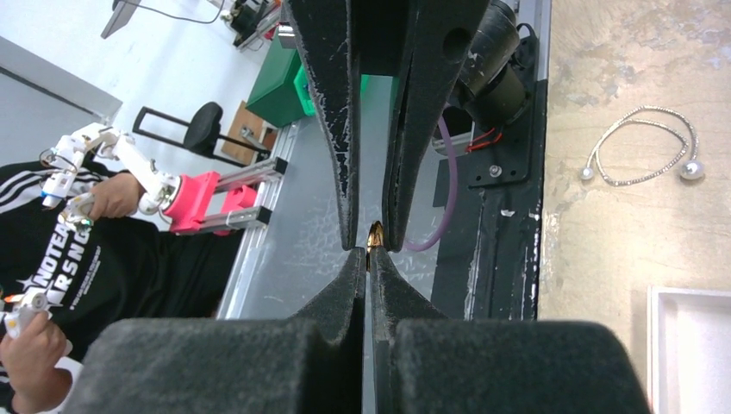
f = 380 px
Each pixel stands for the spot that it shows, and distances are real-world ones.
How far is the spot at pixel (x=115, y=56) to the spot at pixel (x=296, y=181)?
around 220.7 cm
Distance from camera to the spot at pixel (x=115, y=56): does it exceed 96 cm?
yes
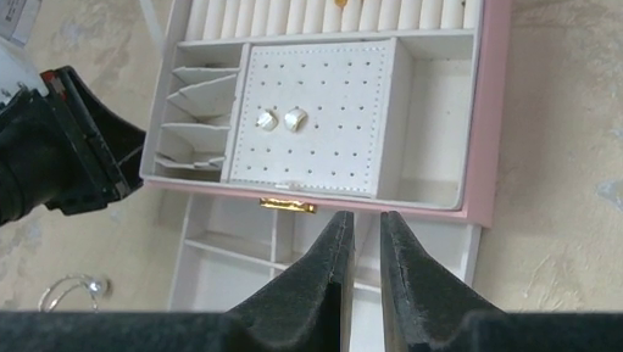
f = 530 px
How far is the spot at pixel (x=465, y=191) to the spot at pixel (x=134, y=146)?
around 27.0 cm
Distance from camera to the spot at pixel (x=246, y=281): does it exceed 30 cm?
yes
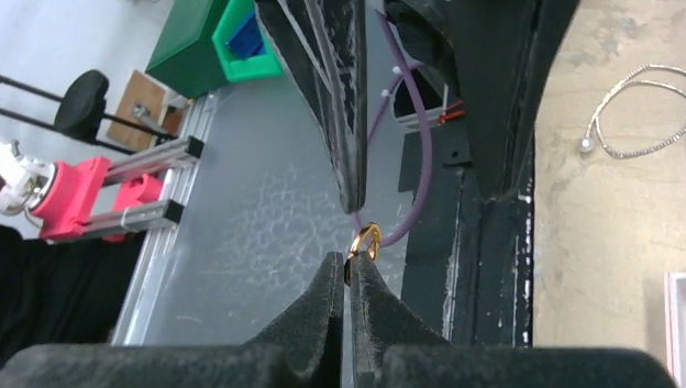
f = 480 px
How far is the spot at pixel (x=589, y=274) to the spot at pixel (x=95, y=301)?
around 89.4 cm
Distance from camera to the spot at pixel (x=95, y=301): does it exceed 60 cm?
yes
